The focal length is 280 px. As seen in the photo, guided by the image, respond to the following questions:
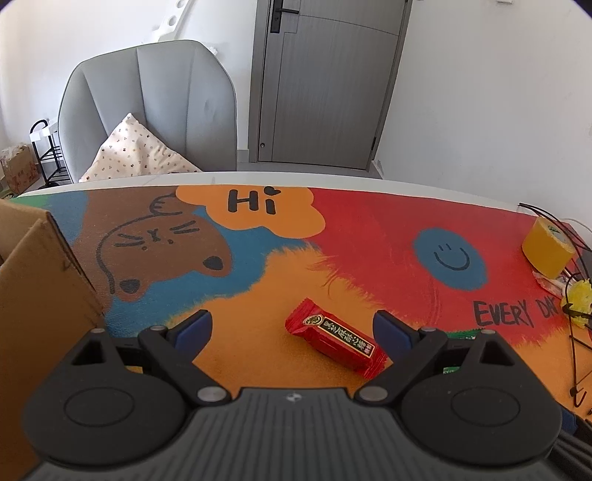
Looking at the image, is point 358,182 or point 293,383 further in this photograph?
point 358,182

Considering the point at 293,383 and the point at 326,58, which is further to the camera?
the point at 326,58

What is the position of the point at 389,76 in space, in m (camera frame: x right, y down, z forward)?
(0.581, -1.033, 1.350)

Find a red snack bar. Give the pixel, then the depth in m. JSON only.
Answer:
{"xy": [335, 339], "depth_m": 0.156}

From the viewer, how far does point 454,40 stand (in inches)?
30.22

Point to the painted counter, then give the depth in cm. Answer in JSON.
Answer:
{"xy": [370, 241], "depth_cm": 25.1}

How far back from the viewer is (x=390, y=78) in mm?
1354

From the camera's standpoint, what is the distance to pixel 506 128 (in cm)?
63.0

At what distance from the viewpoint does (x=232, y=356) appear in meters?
0.159

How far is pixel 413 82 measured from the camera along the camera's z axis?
1172 mm

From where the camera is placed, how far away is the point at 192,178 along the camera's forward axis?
29.9 cm

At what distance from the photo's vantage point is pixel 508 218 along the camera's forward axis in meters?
0.330

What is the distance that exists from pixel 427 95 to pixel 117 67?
4.175 ft

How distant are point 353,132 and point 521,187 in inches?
47.54

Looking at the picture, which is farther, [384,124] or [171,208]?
[384,124]

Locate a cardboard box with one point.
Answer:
(41,296)

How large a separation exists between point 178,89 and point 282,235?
1.899 ft

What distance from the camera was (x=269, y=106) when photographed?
1.473 metres

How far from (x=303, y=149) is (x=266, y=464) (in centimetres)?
179.8

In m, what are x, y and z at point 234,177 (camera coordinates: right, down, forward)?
(-0.068, -0.082, 0.308)
